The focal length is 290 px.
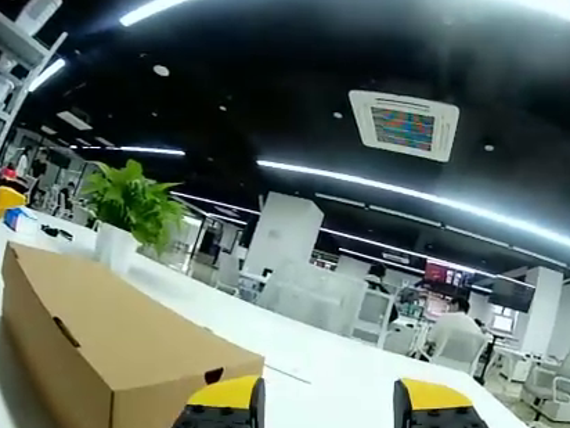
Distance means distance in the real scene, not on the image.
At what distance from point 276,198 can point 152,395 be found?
4.78m

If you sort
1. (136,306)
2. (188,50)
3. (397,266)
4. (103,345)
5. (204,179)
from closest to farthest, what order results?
(103,345) < (136,306) < (188,50) < (397,266) < (204,179)

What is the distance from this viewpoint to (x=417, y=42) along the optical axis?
169.1 centimetres

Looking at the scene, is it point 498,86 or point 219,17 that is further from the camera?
point 219,17

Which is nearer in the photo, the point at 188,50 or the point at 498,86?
the point at 498,86

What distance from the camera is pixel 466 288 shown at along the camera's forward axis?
278.4 centimetres

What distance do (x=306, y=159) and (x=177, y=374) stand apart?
3.98 metres

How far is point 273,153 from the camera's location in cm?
412.4

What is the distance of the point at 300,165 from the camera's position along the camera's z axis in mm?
4040

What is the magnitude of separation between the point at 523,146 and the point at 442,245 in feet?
9.38

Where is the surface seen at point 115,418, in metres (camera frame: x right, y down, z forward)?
(-0.078, 0.084, 0.087)

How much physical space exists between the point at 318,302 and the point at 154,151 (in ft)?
15.36

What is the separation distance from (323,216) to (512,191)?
3.05m

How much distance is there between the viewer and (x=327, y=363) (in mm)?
567

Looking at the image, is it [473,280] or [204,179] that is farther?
[204,179]

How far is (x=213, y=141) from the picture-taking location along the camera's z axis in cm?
434.0

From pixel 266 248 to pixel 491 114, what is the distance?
3.66 metres

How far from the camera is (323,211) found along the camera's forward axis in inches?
195.11

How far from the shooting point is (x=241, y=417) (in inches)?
2.92

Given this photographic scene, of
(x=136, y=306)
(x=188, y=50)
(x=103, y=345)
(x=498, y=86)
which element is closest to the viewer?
(x=103, y=345)

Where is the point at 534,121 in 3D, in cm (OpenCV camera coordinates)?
(201.4, -86.9, 166.5)

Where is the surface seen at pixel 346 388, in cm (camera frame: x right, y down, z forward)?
(10.2, 30.1, 43.0)

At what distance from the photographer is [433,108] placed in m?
2.06
